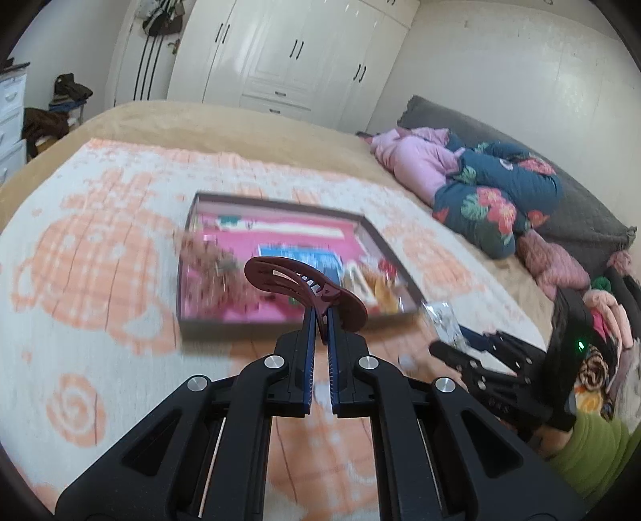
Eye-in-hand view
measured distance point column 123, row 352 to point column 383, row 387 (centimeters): 21.4
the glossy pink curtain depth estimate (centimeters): Glossy pink curtain not visible.
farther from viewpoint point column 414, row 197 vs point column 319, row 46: point column 319, row 46
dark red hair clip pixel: column 299, row 287
